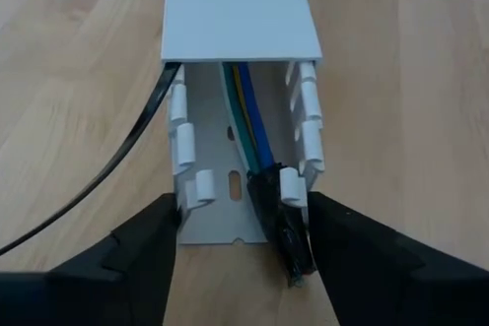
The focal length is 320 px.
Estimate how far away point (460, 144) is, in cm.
14.0
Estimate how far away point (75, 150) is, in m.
0.138
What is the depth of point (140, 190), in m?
0.130
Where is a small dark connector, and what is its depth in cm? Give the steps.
Location: (279, 217)
Opposite edges: (262, 171), (302, 277)
Apparent span = √((302 - 262)² + (277 - 171)²) = 113 px
Real span ≈ 3.9 cm
Distance from the camera = focal length · real span / apparent span = 320 · 3.9 / 113 = 11.0 cm
